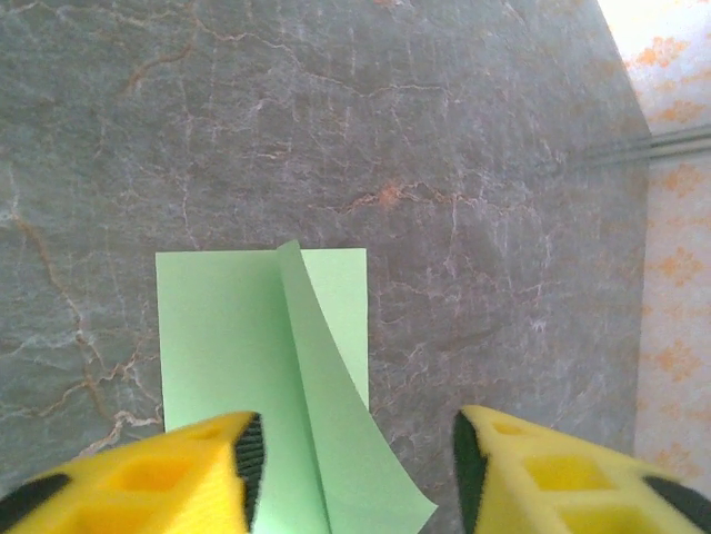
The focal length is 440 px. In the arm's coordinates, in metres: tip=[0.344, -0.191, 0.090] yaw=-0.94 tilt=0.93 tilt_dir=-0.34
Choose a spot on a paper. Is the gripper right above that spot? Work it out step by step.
Paper: at (236, 310)
Spot straight below the gripper: (185, 376)
Error right in the picture ≈ 0.019 m
Error up in the picture ≈ 0.021 m
Picture right, in the arm's axes = (cos(yaw), sin(yaw)) = (cos(-0.94), sin(-0.94)) = (0.590, -0.808)
Picture up, in the arm's axes = (-sin(yaw), cos(yaw)) = (0.808, 0.590)
Move = error right × picture right + error up × picture up = 0.019 × (0.590, -0.808) + 0.021 × (0.808, 0.590) = (0.028, -0.003) m
Target = tip + move = (0.344, -0.191) + (0.028, -0.003) = (0.372, -0.194) m
Length of the move = √(0.028² + (-0.003)²) = 0.028 m
Lined up (within 0.02 m)? 0.028 ≥ 0.02, so no
